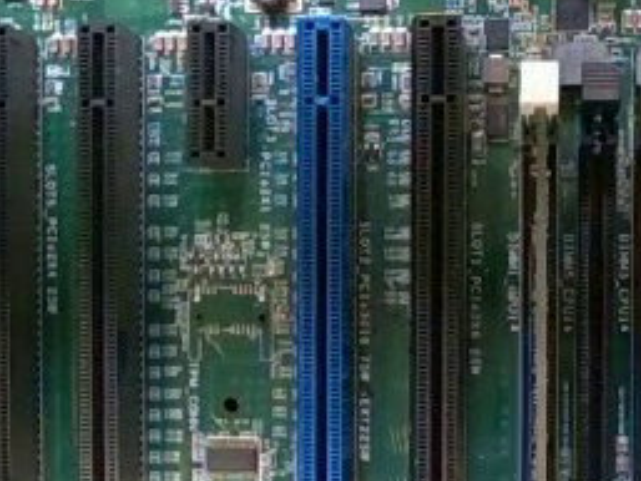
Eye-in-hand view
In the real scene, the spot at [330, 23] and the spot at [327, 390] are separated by 6.5 cm, point to point.
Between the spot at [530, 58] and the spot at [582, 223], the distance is 3.2 cm.
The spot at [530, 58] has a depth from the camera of 17.9 cm.
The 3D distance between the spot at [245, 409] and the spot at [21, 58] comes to 7.7 cm.
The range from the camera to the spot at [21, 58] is 19.3 cm.
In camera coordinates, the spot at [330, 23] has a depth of 17.8 cm.
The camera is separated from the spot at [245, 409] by 18.8 cm.
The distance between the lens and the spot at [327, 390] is 17.9 cm.
